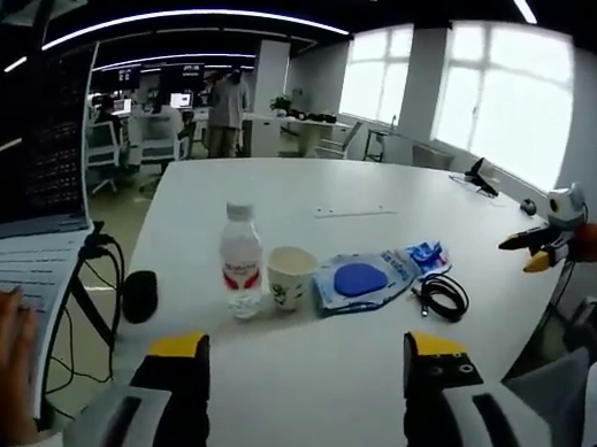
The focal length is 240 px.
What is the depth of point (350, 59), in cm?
406.9
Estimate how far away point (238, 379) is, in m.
0.249
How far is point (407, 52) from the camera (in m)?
2.821
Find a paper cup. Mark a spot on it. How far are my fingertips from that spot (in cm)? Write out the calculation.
Where the fingertips would meet: pixel (302, 323), depth ≈ 12.4 cm
Paper cup: pixel (291, 266), depth ≈ 34.9 cm
Ahead = object depth - fingertip depth = 34.9 - 12.4 = 22.5 cm
Right of the fingertips ≈ -2.1 cm
Down from the fingertips ≈ 0.1 cm
Straight-line distance = √(ahead² + right² + down²) = √(22.5² + (-2.1)² + 0.1²) = 22.6 cm
